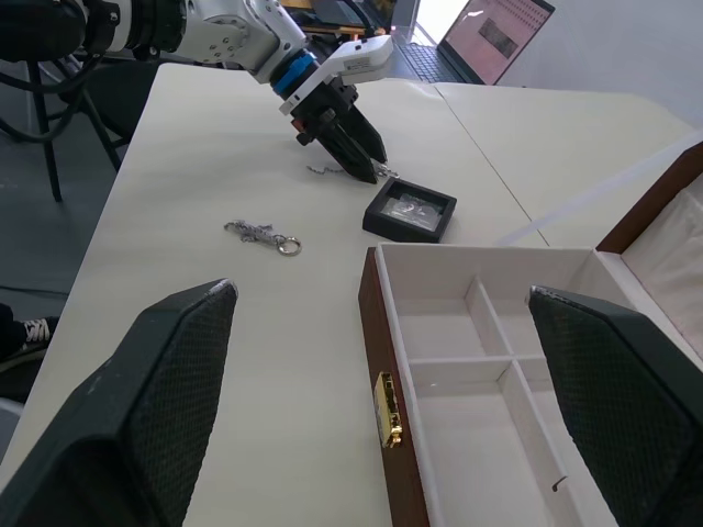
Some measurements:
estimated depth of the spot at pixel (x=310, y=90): 417mm.
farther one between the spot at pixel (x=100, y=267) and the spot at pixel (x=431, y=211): The spot at pixel (x=431, y=211).
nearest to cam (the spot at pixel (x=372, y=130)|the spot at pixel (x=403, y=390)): The spot at pixel (x=403, y=390).
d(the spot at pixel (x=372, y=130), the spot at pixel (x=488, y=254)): 211mm.
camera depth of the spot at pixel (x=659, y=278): 306mm.
